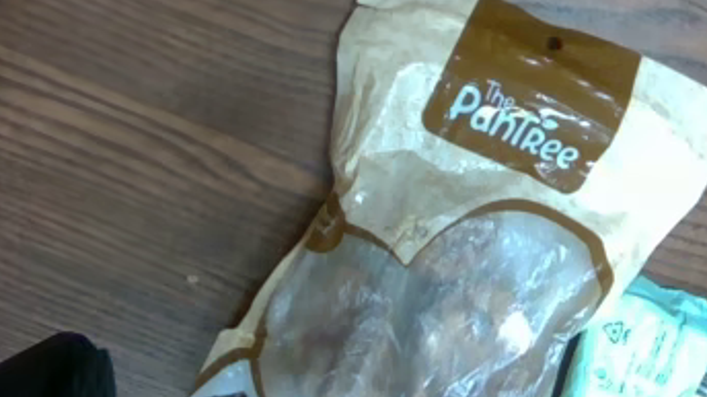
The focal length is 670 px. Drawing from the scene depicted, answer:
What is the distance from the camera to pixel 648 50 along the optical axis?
267mm

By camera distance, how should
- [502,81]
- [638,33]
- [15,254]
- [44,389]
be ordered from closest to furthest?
[44,389], [502,81], [638,33], [15,254]

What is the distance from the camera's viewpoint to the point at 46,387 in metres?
0.091

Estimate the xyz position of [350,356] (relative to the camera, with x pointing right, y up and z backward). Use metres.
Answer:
(0.000, -0.057, -0.252)

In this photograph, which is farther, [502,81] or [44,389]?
[502,81]

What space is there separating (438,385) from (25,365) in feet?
0.609

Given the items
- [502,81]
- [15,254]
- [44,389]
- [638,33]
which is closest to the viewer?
[44,389]

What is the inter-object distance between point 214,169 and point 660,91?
0.594 ft

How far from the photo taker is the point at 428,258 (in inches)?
9.61

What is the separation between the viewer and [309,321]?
10.03 inches

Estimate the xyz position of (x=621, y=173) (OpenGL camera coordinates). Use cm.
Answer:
(10.4, 0.9, -24.9)

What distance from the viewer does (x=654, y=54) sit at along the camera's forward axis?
26.7cm

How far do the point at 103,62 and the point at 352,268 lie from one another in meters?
0.131

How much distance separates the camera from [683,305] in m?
0.271

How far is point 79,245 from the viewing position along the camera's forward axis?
28.7cm

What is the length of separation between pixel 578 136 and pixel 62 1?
209mm

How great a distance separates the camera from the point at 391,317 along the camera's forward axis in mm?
249

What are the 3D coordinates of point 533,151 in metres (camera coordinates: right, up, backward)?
(0.068, 0.018, -0.246)

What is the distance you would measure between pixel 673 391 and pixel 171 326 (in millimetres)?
207

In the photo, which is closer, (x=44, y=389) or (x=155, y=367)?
(x=44, y=389)

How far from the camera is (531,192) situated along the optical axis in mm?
248

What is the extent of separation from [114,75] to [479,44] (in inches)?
5.77

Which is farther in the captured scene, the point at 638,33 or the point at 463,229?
the point at 638,33
